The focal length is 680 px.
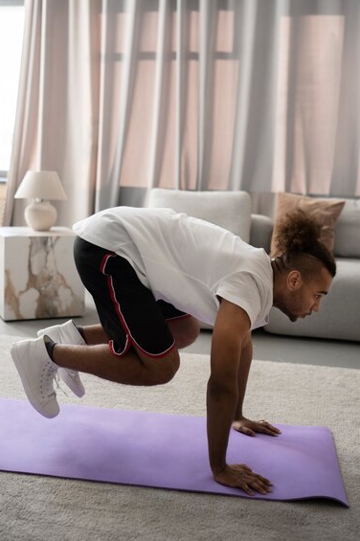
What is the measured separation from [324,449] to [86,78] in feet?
10.8

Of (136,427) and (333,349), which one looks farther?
(333,349)

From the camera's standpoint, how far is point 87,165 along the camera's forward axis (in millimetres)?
4535

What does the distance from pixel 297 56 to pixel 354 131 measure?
1.90 feet

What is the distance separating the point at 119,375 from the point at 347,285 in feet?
5.99

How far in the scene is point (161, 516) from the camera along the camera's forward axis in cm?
155

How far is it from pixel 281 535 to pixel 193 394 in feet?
3.18

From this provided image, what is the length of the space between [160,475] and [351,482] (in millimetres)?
507

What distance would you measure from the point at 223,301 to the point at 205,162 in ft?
9.28

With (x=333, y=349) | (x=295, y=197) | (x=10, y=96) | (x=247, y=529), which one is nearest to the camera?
(x=247, y=529)

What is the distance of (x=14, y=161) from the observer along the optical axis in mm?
4645

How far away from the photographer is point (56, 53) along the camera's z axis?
4594 mm

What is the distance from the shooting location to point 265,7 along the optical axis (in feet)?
13.9

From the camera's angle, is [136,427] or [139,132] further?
[139,132]

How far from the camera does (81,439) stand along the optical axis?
195cm

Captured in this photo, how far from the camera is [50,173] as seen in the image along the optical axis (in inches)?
148

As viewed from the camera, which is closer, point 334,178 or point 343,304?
point 343,304

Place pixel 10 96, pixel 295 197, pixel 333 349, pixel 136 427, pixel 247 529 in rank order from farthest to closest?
pixel 10 96 > pixel 295 197 > pixel 333 349 > pixel 136 427 > pixel 247 529

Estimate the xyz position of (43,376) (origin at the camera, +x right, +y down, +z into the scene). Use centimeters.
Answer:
(-39, 31, 196)

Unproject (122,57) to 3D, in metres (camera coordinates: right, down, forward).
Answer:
(-0.38, -1.39, 4.50)

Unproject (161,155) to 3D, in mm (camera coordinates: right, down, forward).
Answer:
(-122, -750, 4466)

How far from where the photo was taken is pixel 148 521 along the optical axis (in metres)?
1.53

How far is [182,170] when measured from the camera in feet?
14.4
